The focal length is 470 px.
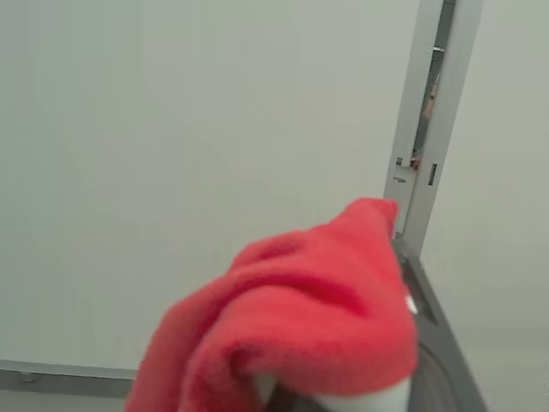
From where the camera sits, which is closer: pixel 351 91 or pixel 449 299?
pixel 351 91

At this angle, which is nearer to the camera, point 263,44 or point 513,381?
point 513,381

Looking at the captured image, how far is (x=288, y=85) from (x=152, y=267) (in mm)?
356

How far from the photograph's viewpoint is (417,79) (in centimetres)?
65.5

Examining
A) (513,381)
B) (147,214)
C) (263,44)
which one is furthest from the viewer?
(147,214)

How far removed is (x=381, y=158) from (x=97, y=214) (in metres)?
0.435

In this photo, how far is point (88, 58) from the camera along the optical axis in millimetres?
676

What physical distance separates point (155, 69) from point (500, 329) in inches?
27.93

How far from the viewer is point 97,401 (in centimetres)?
85.3

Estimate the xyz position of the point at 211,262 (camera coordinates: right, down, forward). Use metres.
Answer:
(-0.096, 0.090, 0.768)

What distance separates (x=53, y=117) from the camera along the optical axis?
70.6 cm

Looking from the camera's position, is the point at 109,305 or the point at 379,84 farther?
the point at 109,305

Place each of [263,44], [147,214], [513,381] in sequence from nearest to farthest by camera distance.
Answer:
[513,381] → [263,44] → [147,214]

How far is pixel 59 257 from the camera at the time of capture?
30.68 inches

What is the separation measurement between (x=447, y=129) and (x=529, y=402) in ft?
1.337

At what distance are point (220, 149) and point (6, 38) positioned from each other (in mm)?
305

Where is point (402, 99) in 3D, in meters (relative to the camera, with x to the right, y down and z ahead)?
(0.187, -0.157, 0.666)

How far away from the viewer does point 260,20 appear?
0.644 meters

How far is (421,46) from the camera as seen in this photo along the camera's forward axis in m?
0.640

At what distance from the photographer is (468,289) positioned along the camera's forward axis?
2.515 feet

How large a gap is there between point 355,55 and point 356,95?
5.5 cm

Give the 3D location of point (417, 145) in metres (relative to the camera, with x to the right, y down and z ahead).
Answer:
(0.220, -0.094, 0.697)

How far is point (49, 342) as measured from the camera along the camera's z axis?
833 mm
